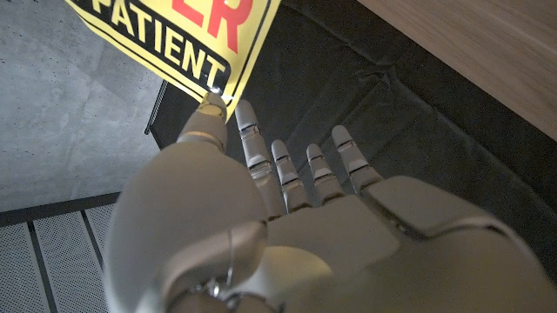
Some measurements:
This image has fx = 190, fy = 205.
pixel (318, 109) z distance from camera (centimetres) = 52
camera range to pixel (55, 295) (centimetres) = 88
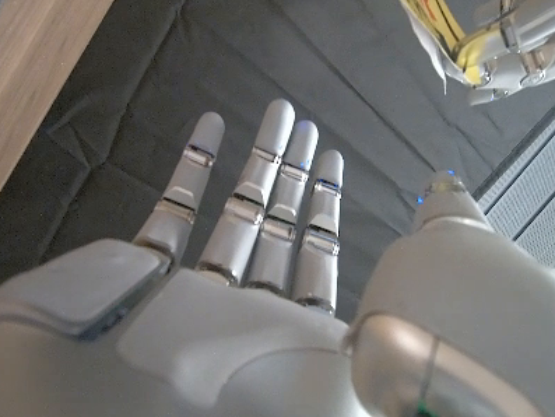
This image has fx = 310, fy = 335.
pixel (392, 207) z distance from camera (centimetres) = 75
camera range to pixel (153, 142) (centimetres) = 59
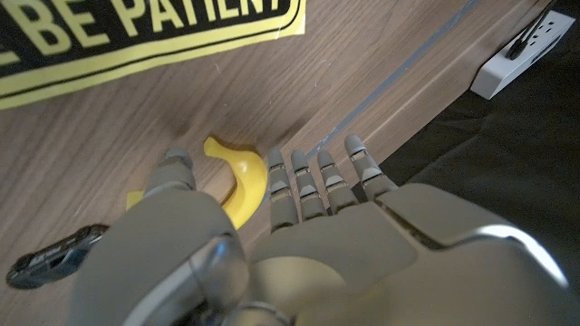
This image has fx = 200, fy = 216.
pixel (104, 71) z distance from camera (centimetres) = 11
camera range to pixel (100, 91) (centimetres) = 12
